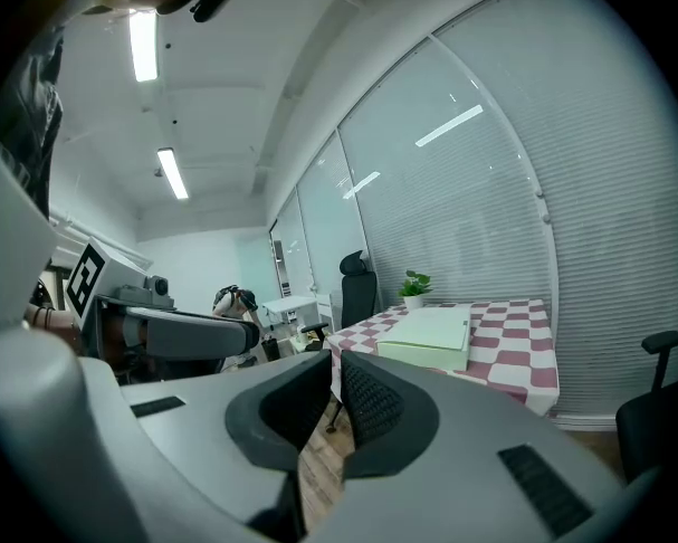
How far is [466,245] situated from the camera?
0.748 m

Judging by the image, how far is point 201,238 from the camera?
3.083 meters

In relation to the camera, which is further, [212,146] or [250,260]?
[250,260]

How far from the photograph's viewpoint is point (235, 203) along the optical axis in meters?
3.468

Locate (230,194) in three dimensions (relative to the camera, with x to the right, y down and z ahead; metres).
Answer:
(-2.606, -1.839, 3.412)

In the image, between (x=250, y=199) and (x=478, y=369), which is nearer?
(x=478, y=369)

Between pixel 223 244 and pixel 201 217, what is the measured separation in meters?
0.852

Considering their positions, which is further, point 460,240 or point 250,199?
point 250,199

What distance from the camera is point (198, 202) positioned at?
3.039 m

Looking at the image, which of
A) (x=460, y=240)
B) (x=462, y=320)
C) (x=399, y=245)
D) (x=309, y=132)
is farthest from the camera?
(x=309, y=132)

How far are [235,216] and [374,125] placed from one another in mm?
3664

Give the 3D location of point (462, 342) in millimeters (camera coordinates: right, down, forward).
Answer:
(306, 176, 347)

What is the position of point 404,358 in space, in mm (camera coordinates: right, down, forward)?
(181, 238, 420)

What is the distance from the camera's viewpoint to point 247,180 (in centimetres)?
315.2

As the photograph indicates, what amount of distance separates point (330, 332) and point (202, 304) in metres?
3.092

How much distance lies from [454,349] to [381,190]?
1087mm

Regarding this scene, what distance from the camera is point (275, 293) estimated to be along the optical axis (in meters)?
3.765

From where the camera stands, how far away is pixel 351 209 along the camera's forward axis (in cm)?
138.9

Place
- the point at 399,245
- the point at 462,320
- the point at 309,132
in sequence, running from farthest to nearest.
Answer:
1. the point at 309,132
2. the point at 399,245
3. the point at 462,320

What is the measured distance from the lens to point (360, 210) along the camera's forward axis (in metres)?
1.317

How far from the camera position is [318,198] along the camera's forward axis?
1.780m

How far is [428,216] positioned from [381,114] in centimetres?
84.7

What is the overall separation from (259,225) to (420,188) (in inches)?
148.07
